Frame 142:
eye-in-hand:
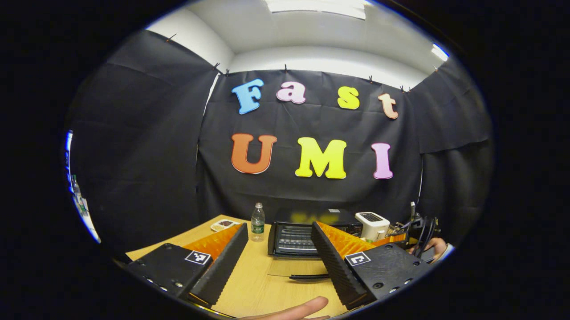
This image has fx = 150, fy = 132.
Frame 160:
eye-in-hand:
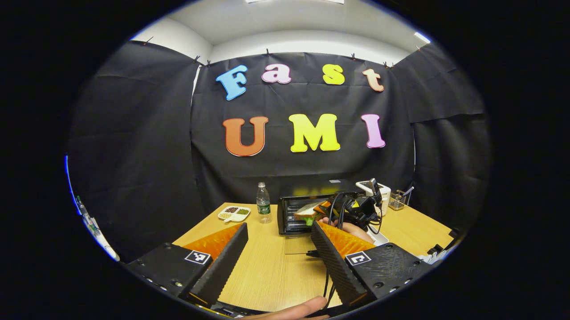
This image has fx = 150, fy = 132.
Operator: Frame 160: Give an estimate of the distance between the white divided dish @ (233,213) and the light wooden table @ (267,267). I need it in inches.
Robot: I'd say 15 inches.
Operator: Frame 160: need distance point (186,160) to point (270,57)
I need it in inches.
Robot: They're about 43 inches apart.
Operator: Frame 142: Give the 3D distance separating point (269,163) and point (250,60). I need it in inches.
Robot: They're about 51 inches apart.
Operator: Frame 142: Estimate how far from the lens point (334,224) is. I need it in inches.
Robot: It's roughly 16 inches from the lens.
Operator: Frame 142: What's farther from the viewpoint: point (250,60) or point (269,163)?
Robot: Point (250,60) is more distant.
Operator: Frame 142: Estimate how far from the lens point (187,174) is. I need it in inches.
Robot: 30 inches, roughly.
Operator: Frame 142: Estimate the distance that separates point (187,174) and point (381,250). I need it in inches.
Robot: Around 38 inches, point to point.
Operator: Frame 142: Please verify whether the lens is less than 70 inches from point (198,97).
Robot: yes
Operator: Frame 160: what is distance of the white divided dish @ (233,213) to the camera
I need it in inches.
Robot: Looks like 25 inches.
